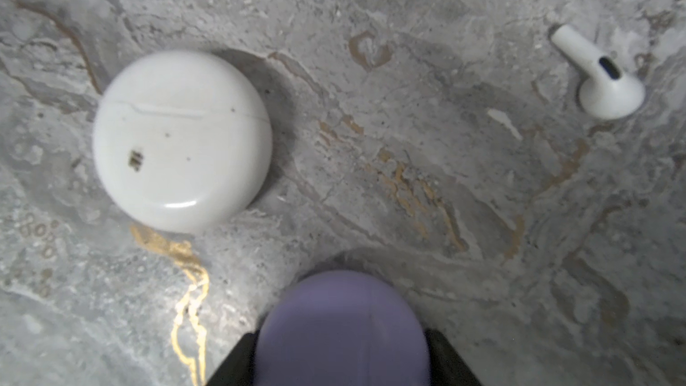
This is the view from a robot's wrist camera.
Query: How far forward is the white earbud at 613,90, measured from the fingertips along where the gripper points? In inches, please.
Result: 1.1 inches
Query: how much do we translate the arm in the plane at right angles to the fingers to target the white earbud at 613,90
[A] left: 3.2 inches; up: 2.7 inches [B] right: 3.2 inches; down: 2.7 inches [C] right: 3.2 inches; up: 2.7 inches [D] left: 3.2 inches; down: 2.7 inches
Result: [C]
